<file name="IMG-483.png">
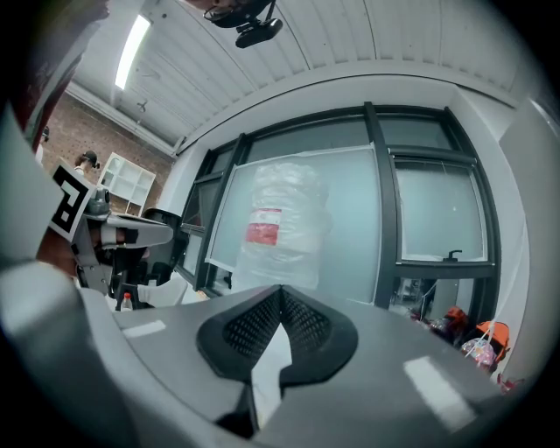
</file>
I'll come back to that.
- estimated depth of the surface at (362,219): 82.6cm
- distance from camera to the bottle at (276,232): 33.8cm
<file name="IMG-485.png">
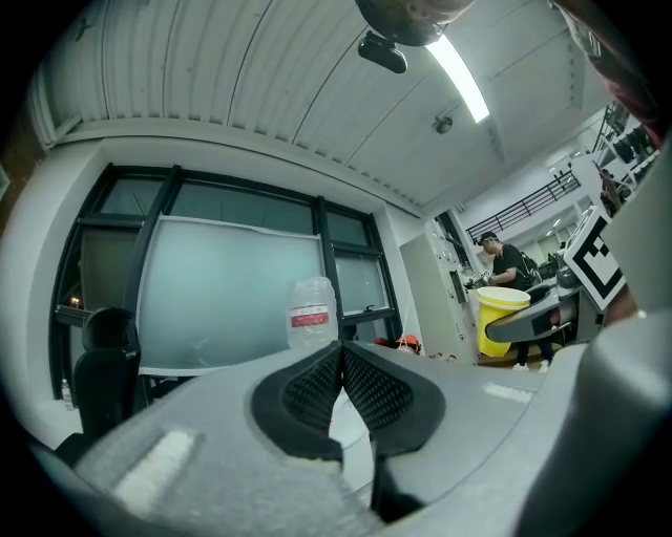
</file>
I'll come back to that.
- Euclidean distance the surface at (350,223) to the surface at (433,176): 157.4cm
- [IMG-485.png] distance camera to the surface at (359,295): 181.8cm
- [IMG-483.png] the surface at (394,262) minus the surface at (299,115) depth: -72.2cm
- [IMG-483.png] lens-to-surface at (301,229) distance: 33.8cm
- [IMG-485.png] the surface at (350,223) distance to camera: 230.8cm
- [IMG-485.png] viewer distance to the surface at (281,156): 138.7cm
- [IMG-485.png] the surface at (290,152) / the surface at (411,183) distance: 188.7cm
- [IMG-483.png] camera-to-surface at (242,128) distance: 162.1cm
